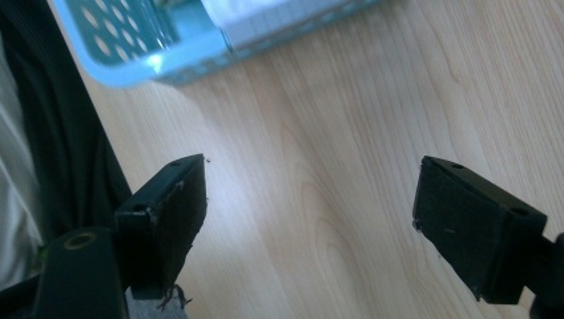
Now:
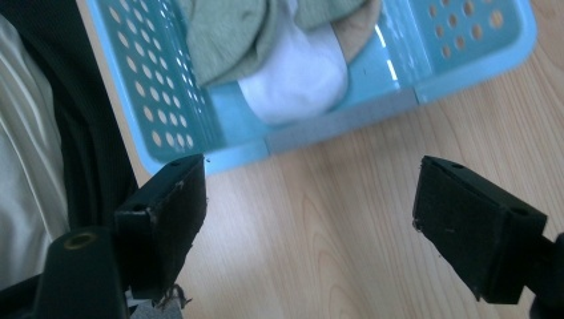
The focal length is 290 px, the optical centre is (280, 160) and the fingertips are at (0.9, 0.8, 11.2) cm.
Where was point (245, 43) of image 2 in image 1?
out of view
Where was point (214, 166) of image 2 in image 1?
[168, 67]
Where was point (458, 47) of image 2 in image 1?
out of view
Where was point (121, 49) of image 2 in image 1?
out of view
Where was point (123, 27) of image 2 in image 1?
out of view
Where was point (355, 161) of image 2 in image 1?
[335, 83]
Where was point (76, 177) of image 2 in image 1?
[36, 119]
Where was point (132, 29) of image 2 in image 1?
out of view
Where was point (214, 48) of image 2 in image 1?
out of view
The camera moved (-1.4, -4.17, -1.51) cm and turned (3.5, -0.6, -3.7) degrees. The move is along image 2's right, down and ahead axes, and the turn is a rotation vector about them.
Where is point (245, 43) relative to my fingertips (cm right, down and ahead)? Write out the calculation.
Same point in image 1: out of view, so can't triangulate
Depth ≈ 18.3 cm
Right of the camera = (x - centre x) × depth / focal length = (245 - 280) × 18.3 / 290 = -2.2 cm
Down from the camera = (y - centre y) × depth / focal length = (43 - 160) × 18.3 / 290 = -7.4 cm
Offset = (right, down, depth) - fingertips = (-2.2, -7.4, 18.3) - (0.9, 0.8, 11.2) = (-3.1, -8.2, 7.1) cm
Between the fingers? no
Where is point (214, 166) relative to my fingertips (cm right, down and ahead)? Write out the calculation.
Same point in image 1: (168, 67)
Lens distortion: small
Without the rotation = (168, 67) rotated by (-3.5, 0.6, 3.7) degrees = (179, 80)
Shift in y = 80 - 166 = -86 px
Pixels from centre = 80 - 160 = -80 px
Depth = (focal length × move down - pixels from centre × move ahead) / shift = (290 × (-4.17) - (-80) × (-1.51)) / (-86) = (-1209.3 - 120.8) / (-86) = -1330.1 / (-86) = 15.5 cm
Right of the camera = (x - centre x) × depth / focal length = (214 - 280) × 15.5 / 290 = -3.5 cm
Down from the camera = (y - centre y) × depth / focal length = (166 - 160) × 15.5 / 290 = 0.3 cm
Offset = (right, down, depth) - fingertips = (-3.5, 0.3, 15.5) - (0.9, 0.8, 11.2) = (-4.4, -0.5, 4.3) cm
Between the fingers? no
